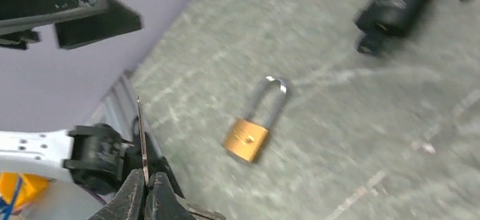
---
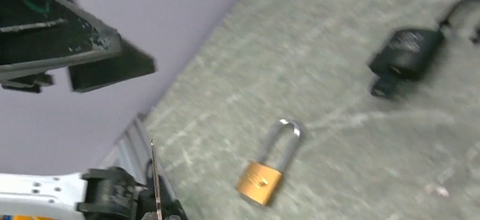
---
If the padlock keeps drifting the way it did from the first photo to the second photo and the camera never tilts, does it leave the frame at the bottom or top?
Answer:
Bottom.
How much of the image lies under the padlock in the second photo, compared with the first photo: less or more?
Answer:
Less.
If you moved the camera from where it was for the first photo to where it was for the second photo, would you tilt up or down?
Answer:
Up.
